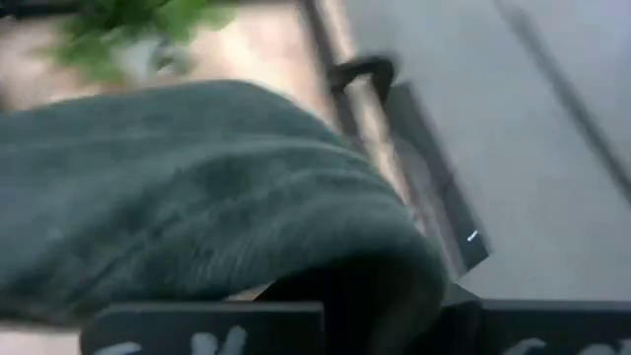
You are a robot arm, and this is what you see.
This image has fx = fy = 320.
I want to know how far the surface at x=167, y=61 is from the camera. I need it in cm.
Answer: 31.6 centimetres
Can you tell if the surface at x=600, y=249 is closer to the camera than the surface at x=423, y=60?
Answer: Yes
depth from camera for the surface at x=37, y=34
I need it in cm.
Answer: 33.0 centimetres
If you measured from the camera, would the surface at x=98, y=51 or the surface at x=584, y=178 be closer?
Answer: The surface at x=98, y=51
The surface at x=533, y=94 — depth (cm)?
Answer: 145.6 centimetres
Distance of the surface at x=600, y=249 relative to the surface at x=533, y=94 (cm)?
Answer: 71.2 centimetres
